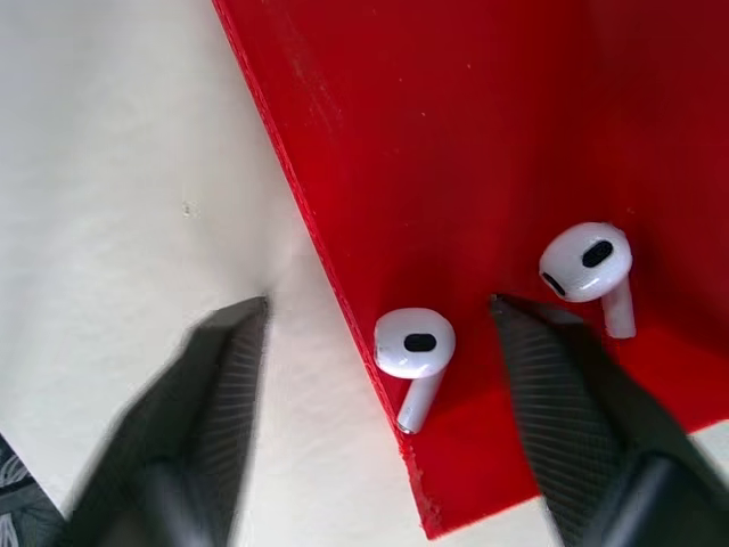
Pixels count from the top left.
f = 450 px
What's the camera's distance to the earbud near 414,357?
3.6 in

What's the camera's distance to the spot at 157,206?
3.8 in

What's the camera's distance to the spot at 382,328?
3.8 in

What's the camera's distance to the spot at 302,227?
3.9 in

